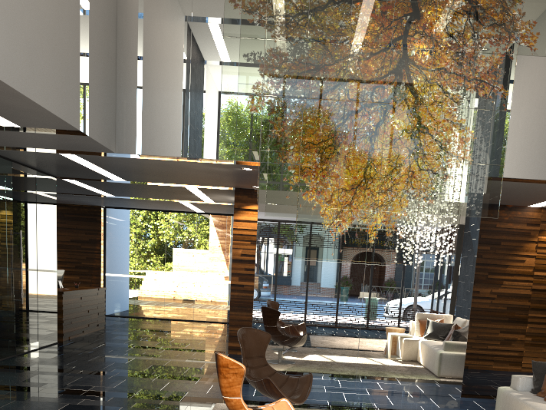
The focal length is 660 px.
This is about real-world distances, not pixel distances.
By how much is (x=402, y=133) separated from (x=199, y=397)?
146 inches

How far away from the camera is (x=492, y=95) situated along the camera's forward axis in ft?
25.4

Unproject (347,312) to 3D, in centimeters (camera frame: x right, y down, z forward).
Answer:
(96, 134, 850)

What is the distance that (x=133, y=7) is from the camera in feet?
29.3

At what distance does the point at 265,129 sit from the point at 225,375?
387 cm

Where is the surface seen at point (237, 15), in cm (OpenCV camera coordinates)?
(-37, -192, 793)

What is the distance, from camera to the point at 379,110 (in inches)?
307

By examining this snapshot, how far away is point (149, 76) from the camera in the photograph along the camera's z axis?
29.1 ft

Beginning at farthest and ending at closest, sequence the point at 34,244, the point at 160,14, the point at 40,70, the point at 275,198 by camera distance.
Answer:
the point at 34,244
the point at 160,14
the point at 275,198
the point at 40,70

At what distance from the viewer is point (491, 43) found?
7.80 meters

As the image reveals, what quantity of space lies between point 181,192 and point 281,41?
5583mm

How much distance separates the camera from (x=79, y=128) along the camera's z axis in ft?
24.3

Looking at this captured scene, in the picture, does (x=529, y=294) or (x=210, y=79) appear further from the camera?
(x=529, y=294)

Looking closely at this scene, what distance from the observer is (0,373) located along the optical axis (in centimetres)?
827

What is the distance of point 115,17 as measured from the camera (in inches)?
349

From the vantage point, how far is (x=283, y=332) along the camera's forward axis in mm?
8506

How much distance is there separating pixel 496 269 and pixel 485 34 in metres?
4.78

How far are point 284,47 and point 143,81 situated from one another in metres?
1.97

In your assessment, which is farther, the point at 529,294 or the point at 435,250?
the point at 529,294

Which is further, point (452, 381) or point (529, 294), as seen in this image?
point (529, 294)

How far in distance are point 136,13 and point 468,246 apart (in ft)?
16.1

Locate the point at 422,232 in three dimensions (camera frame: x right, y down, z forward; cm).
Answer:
(188, 33, 856)

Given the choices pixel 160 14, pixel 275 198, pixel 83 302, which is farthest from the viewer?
pixel 83 302
